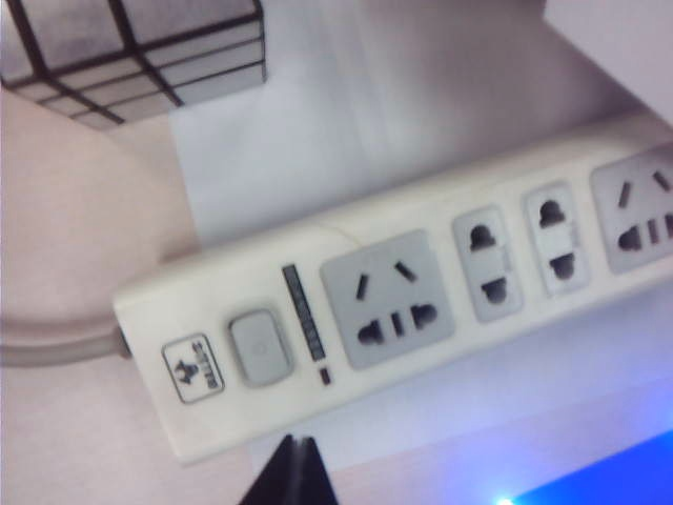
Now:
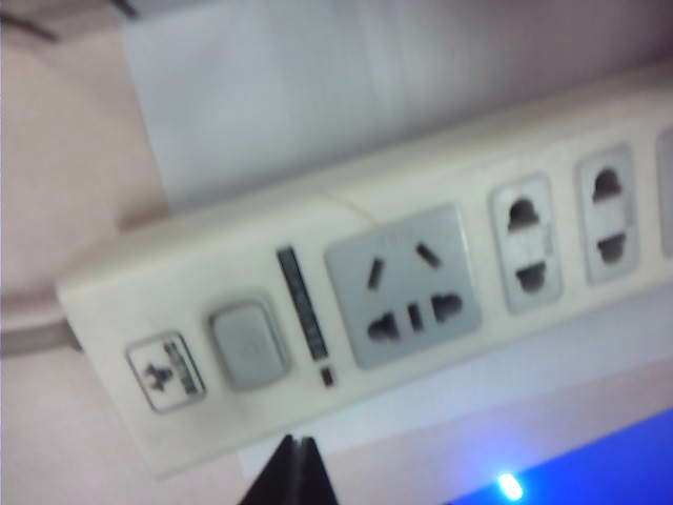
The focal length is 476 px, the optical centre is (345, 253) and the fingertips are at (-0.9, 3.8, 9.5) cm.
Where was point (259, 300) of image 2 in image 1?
[268, 308]
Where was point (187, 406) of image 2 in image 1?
[209, 398]
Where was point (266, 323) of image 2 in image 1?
[274, 328]
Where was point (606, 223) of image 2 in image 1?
[555, 245]
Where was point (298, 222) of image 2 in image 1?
[298, 245]
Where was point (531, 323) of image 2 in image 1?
[499, 331]
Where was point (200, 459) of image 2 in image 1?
[219, 450]
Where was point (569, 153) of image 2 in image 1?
[516, 188]
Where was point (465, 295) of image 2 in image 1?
[439, 305]
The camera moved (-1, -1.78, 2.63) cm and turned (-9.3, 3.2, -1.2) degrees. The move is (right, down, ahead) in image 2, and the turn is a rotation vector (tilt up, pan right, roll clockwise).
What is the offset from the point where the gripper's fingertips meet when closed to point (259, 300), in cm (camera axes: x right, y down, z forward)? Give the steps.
Same point in image 1: (268, 308)
Lens distortion: small
Without the rotation = (268, 308) rotated by (9.3, -3.2, 1.2) degrees = (241, 229)
Disparity in y = 229 − 300 = -71 px
Pixels from centre = 229 − 253 = -24 px
Depth = (focal length × move down − pixels from centre × move ahead) ÷ disparity = (476 × (-1.78) − (-24) × 2.63) ÷ (-71) = (-847.28 − (-63.12)) ÷ (-71) = -784.16 ÷ (-71) = 11.0 cm
Right of the camera = (x − centre x) × depth ÷ focal length = (259 − 345) × 11.0 ÷ 476 = -2.0 cm
Down from the camera = (y − centre y) × depth ÷ focal length = (300 − 253) × 11.0 ÷ 476 = 1.1 cm
Offset = (right, down, depth) − fingertips = (-2.0, 1.1, 11.0) − (-0.9, 3.8, 9.5) = (-1.1, -2.7, 1.5) cm
Is that point where the fingertips would close? no
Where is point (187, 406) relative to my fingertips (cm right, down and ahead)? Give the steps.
Same point in image 1: (209, 398)
Lens distortion: small
Without the rotation = (209, 398) rotated by (9.3, -3.2, 1.2) degrees = (183, 316)
Disparity in y = 316 − 406 = -90 px
Pixels from centre = 316 − 253 = 63 px
Depth = (focal length × move down − pixels from centre × move ahead) ÷ disparity = (476 × (-1.78) − 63 × 2.63) ÷ (-90) = (-847.28 − 165.69) ÷ (-90) = -1012.97 ÷ (-90) = 11.3 cm
Right of the camera = (x − centre x) × depth ÷ focal length = (187 − 345) × 11.3 ÷ 476 = -3.8 cm
Down from the camera = (y − centre y) × depth ÷ focal length = (406 − 253) × 11.3 ÷ 476 = 3.6 cm
Offset = (right, down, depth) − fingertips = (-3.8, 3.6, 11.3) − (-0.9, 3.8, 9.5) = (-2.9, -0.2, 1.8) cm
Is that point where the fingertips would close? no
